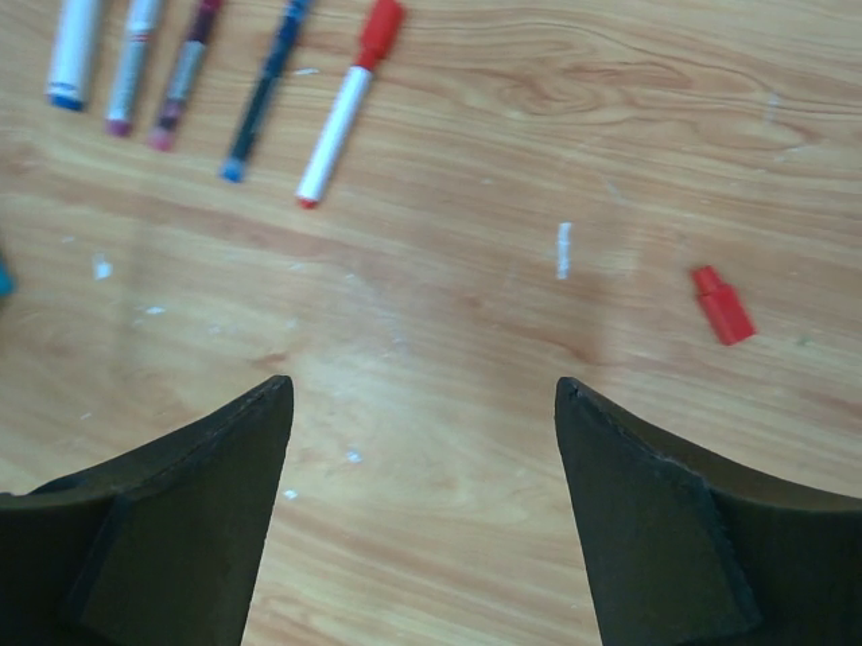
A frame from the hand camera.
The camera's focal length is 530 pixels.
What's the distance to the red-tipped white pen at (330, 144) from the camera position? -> Depth: 10.0 inches.
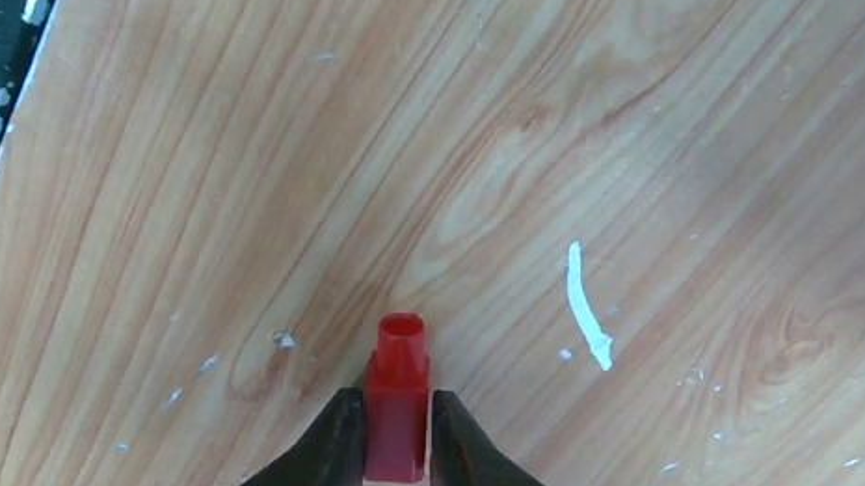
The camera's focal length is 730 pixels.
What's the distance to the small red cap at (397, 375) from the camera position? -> Depth: 5.5 inches.
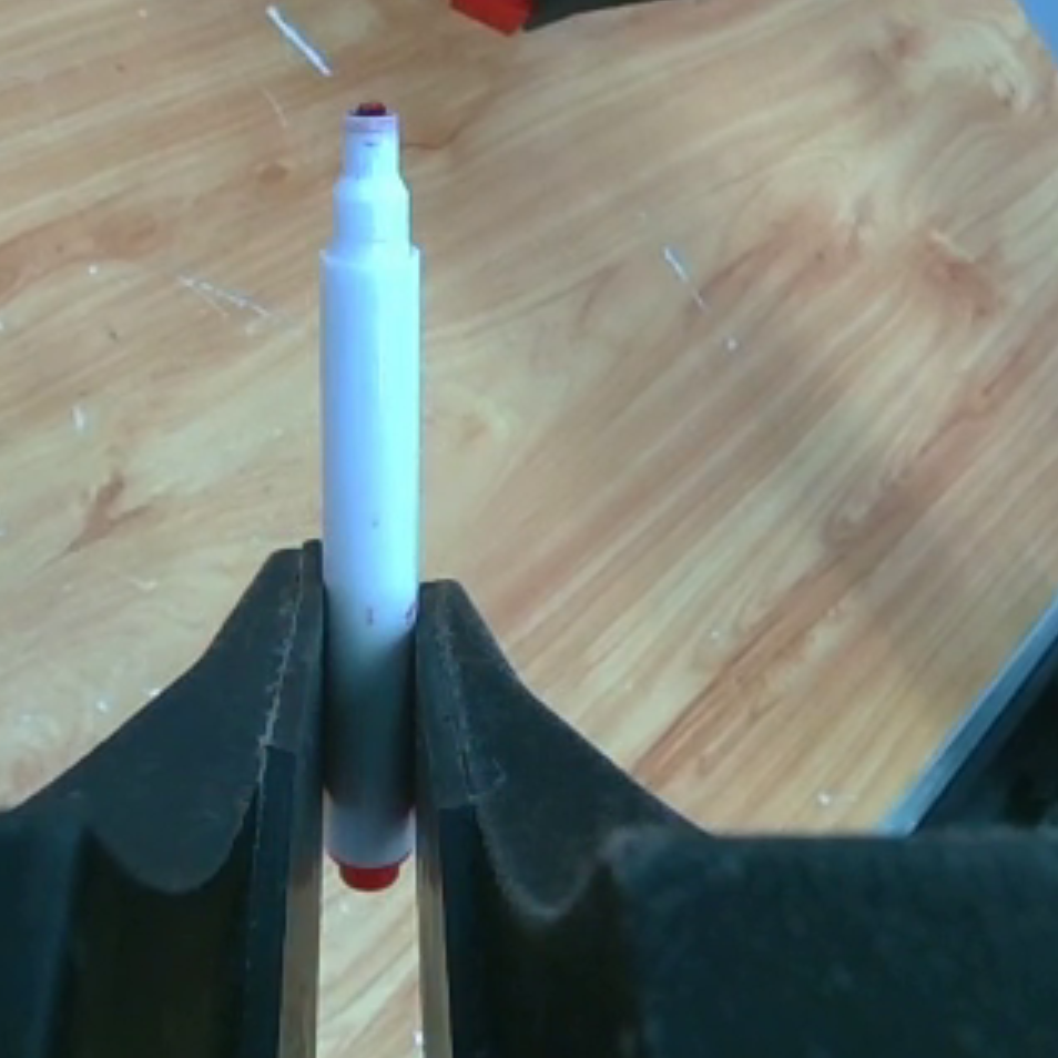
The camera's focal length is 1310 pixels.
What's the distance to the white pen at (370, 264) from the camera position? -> Depth: 4.5 inches.
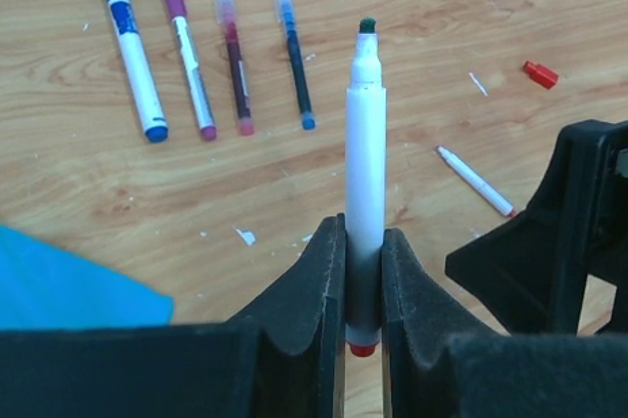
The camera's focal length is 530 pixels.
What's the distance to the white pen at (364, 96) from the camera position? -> Depth: 4.5 inches.
